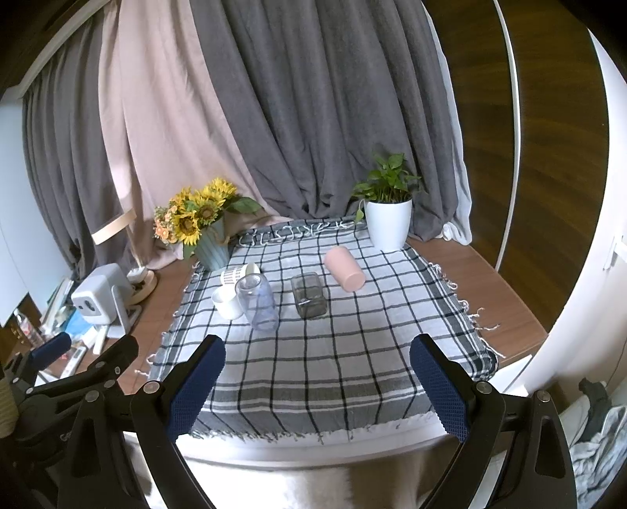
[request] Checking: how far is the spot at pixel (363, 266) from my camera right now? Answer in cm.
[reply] 63.6 cm
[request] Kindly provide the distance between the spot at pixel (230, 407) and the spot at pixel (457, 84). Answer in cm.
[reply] 95.5 cm
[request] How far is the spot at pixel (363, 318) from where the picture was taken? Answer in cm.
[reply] 48.6 cm
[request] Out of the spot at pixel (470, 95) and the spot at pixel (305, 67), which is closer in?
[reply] the spot at pixel (470, 95)
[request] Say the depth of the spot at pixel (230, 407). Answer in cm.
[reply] 35.0 cm
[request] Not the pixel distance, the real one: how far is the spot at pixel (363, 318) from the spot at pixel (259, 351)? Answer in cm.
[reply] 22.3 cm
